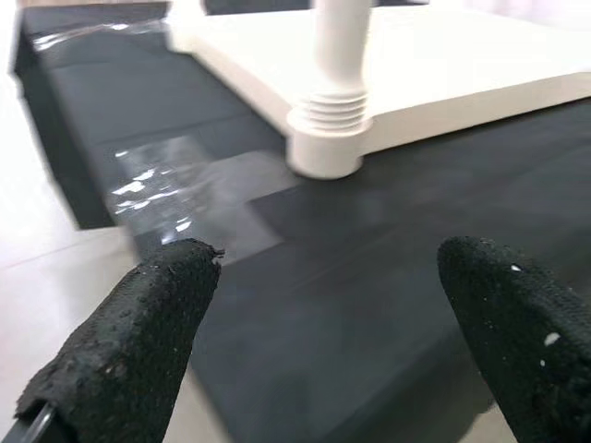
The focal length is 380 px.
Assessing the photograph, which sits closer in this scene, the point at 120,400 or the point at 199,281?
the point at 120,400

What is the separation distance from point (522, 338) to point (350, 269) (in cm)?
13.4

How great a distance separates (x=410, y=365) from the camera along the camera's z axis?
0.531 feet

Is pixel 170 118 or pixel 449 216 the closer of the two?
pixel 449 216

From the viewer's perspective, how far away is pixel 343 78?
0.240 metres

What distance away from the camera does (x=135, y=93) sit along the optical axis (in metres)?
0.376

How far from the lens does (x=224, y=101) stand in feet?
1.226

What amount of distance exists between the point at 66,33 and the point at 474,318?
0.651 meters

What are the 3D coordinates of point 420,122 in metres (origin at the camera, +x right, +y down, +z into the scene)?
(0.102, -0.081, 0.311)

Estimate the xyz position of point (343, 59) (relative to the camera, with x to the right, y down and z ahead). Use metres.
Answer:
(0.028, -0.100, 0.234)

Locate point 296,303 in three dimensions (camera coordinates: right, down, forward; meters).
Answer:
(-0.001, 0.040, 0.182)

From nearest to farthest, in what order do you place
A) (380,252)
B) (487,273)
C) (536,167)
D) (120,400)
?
1. (120,400)
2. (487,273)
3. (380,252)
4. (536,167)

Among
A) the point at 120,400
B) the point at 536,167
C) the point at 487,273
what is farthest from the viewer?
the point at 536,167

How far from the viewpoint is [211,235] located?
214 mm

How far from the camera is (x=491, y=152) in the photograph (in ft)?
1.042

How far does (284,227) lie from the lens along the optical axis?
0.743 feet

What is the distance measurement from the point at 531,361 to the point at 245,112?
0.330 meters

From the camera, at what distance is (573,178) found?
0.961 ft

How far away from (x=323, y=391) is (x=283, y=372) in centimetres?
1.8

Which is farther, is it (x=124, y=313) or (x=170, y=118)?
(x=170, y=118)

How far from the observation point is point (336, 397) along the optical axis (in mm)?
148

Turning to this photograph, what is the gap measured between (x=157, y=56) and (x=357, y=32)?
0.338m

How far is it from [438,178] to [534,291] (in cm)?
22.4
